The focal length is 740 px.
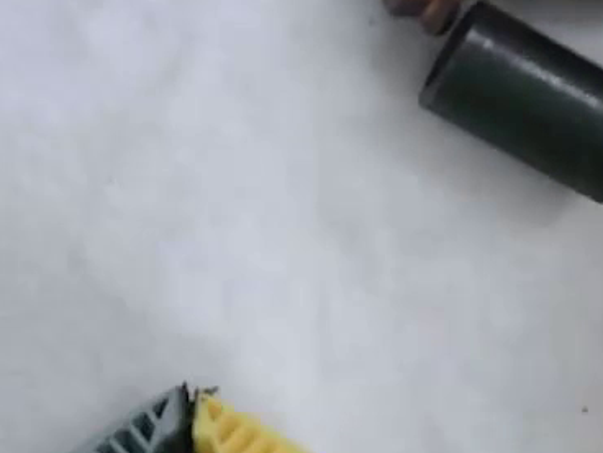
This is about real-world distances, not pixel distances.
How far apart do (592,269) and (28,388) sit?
0.340ft

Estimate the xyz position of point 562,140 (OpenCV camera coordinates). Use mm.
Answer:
(40, -13, 120)

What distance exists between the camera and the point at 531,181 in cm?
13.6

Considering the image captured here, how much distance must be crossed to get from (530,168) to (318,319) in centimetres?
4.5

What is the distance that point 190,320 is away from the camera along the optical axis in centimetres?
13.2

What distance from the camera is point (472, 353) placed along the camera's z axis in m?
0.135

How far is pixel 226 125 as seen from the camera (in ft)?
0.435

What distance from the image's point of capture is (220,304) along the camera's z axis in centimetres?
13.3

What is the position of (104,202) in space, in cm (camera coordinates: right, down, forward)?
(-3.6, -0.4, 13.1)

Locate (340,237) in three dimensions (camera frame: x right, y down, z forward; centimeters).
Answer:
(0.7, 0.2, 13.4)

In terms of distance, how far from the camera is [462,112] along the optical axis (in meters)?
0.122

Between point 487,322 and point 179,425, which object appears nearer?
point 179,425

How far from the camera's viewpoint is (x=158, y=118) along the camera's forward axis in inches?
5.19

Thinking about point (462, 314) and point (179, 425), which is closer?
point (179, 425)

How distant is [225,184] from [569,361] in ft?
0.228

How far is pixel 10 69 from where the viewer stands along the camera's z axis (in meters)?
0.130

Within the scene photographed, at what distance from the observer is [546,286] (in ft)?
0.447

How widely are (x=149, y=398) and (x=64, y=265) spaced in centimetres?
2.9

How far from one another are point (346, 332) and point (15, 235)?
0.205 feet

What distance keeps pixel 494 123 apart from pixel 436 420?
5.3 centimetres
